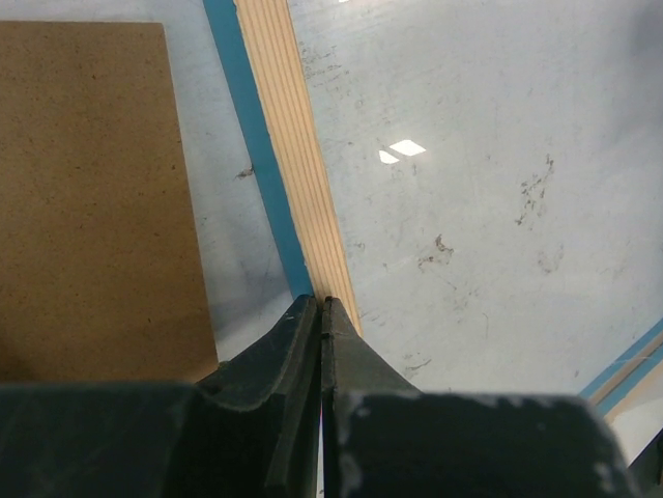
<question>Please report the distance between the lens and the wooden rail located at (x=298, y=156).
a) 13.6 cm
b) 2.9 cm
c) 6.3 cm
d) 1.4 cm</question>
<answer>a</answer>
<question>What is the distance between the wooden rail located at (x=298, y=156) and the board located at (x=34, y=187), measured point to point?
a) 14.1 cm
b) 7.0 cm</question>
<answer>b</answer>
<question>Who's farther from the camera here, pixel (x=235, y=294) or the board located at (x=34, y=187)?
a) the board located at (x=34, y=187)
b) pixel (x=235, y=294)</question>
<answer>b</answer>
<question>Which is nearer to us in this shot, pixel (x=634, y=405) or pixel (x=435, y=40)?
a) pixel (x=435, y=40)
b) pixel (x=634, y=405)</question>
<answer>a</answer>
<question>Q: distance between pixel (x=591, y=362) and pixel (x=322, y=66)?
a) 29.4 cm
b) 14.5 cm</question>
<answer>a</answer>
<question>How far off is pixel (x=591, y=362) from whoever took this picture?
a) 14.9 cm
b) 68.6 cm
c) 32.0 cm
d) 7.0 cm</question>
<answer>c</answer>
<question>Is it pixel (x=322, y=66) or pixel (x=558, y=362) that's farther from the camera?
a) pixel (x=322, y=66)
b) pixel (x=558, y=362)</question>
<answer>b</answer>
